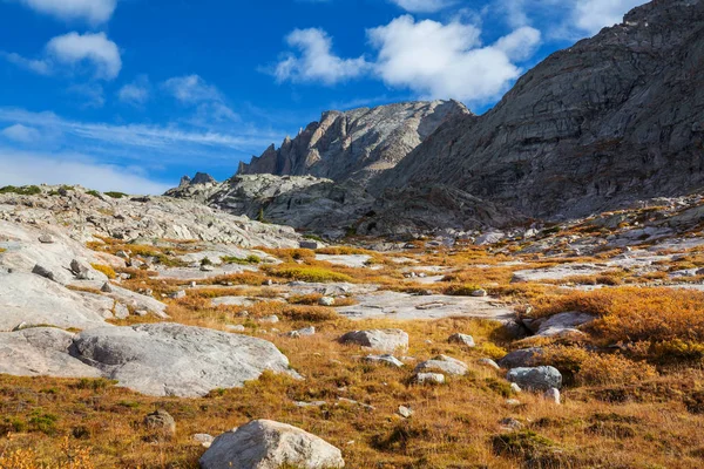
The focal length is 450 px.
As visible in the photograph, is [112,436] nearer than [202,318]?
Yes

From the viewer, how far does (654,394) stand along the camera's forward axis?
10945 mm

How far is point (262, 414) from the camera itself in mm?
10180

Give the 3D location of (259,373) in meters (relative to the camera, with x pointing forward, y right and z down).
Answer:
(12.94, -2.66, 4.02)

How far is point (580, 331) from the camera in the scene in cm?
1661

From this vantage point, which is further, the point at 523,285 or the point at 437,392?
the point at 523,285

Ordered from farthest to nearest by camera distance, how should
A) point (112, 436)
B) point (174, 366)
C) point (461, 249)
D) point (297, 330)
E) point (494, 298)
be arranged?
1. point (461, 249)
2. point (494, 298)
3. point (297, 330)
4. point (174, 366)
5. point (112, 436)

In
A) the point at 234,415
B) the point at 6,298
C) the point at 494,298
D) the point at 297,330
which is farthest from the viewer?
the point at 494,298

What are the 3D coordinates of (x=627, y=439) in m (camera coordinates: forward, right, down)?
(8.41, 5.18, 3.85)

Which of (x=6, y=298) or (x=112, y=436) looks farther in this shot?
(x=6, y=298)

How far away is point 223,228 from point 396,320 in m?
52.2

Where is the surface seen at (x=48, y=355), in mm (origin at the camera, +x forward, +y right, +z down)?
(12258, -8313, 3328)

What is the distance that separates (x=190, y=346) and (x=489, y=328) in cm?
1294

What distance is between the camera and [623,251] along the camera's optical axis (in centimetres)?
4866

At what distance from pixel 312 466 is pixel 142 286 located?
81.4 ft

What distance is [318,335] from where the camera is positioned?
18344 millimetres

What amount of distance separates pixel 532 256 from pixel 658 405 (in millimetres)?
50340

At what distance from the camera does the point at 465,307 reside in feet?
81.9

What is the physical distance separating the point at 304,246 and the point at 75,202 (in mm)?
32812

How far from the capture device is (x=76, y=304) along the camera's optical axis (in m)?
16.8

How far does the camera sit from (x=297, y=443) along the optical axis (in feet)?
23.9

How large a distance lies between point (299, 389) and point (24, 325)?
349 inches

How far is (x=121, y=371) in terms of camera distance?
12.0 meters
